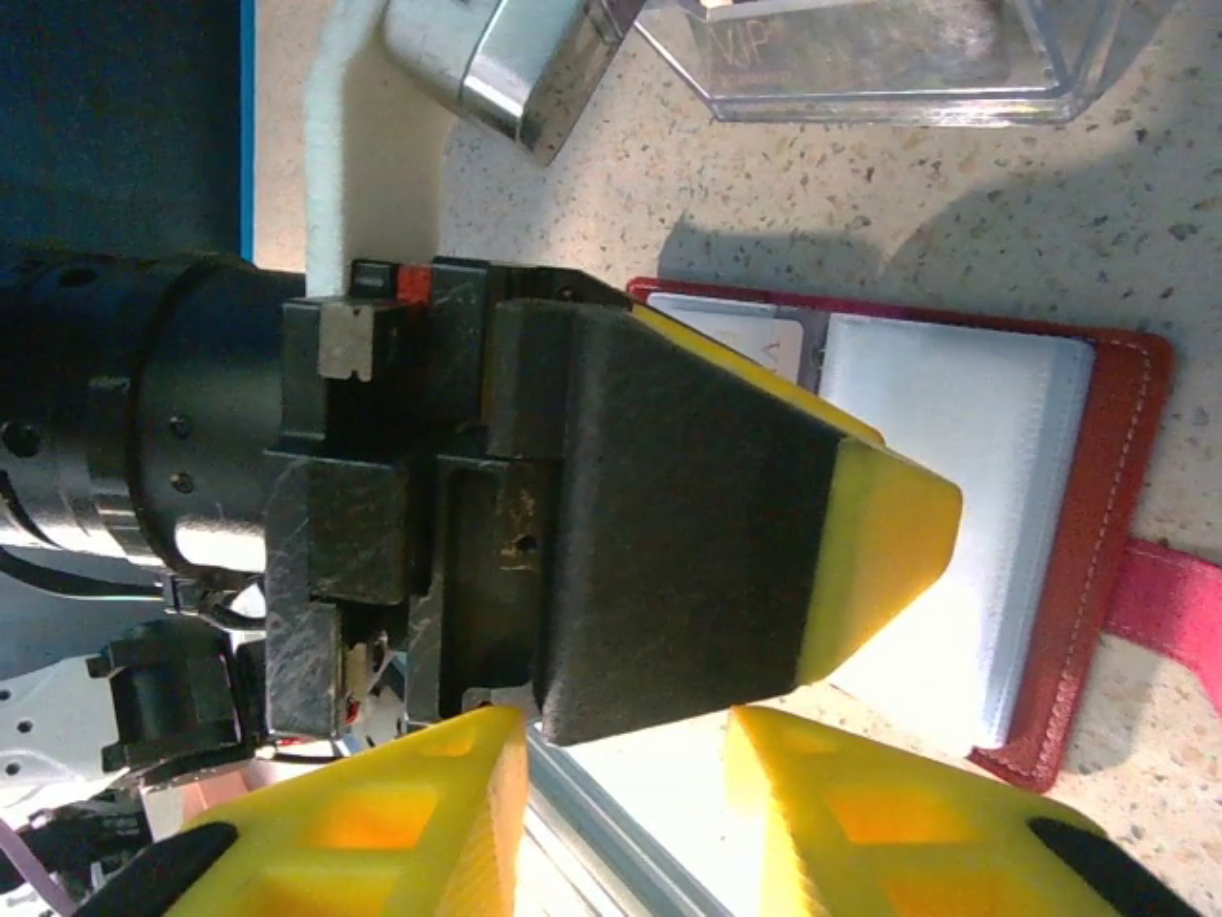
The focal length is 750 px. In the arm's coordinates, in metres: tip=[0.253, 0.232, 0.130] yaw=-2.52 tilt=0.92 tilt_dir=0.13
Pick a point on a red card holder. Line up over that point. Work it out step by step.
Red card holder: pixel (1131, 377)
Where the gripper would land: (678, 723)
Gap right in the image ≈ 0.022 m
Gap up in the image ≈ 0.048 m
Image right, in the arm's axes = (cos(yaw), sin(yaw)) = (cos(-2.52), sin(-2.52)) = (-0.813, -0.582)
Image up, in the arm's axes = (-sin(yaw), cos(yaw)) = (0.582, -0.813)
Move = gap right × image right + gap up × image up = 0.022 × (-0.813, -0.582) + 0.048 × (0.582, -0.813) = (0.010, -0.052) m
New position = tip + move = (0.253, 0.232) + (0.010, -0.052) = (0.263, 0.180) m
Distance to move = √(0.010² + (-0.052)²) = 0.053 m
Already lined up (within 0.02 m)? 0.053 ≥ 0.02, so no
